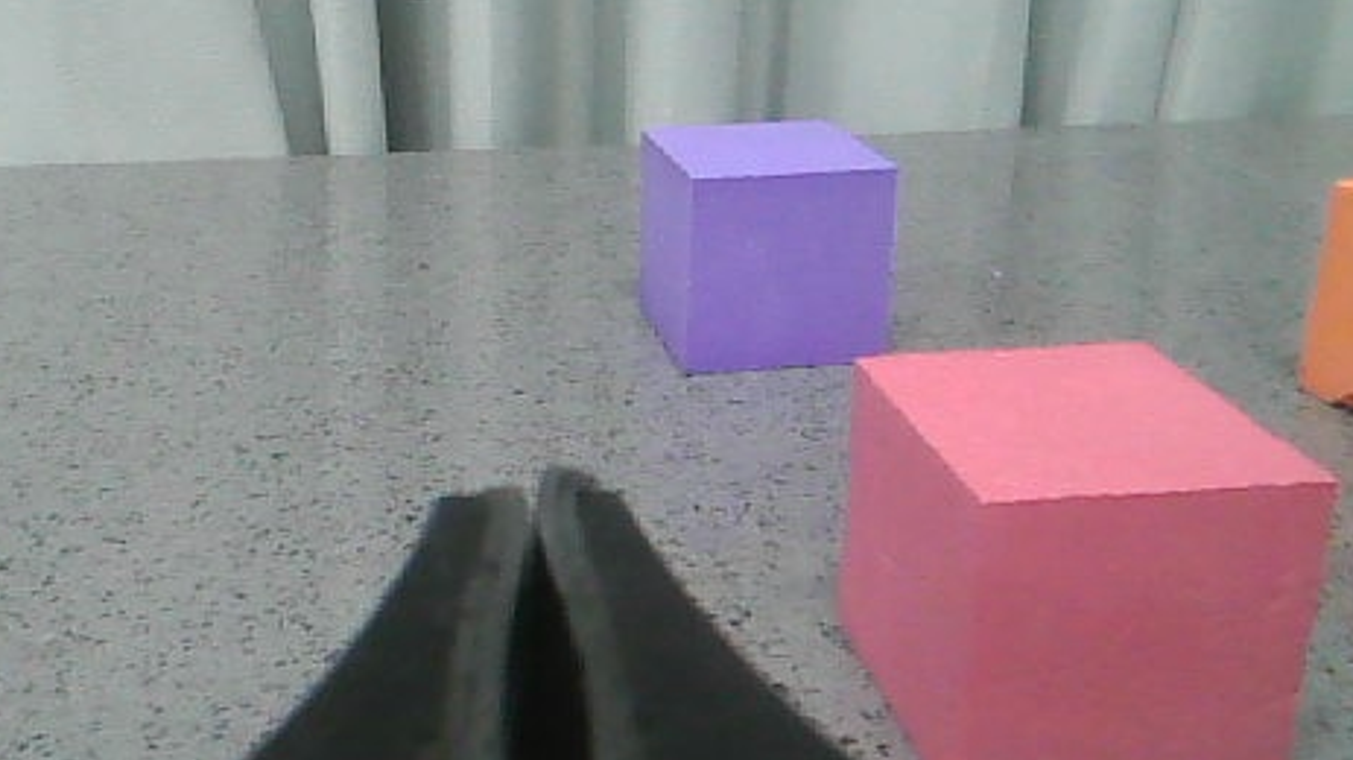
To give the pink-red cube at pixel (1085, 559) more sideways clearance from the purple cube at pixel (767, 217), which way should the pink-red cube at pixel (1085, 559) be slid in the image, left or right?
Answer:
right
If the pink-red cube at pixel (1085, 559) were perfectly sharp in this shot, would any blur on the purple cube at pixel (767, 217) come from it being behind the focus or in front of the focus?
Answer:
behind the focus
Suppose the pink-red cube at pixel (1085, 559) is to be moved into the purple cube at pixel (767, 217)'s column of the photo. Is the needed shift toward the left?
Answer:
yes
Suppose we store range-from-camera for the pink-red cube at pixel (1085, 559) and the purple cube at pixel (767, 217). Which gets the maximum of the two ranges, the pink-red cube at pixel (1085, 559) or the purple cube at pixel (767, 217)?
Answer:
the purple cube
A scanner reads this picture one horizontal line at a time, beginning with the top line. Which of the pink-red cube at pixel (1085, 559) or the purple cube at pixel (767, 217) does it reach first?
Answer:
the purple cube
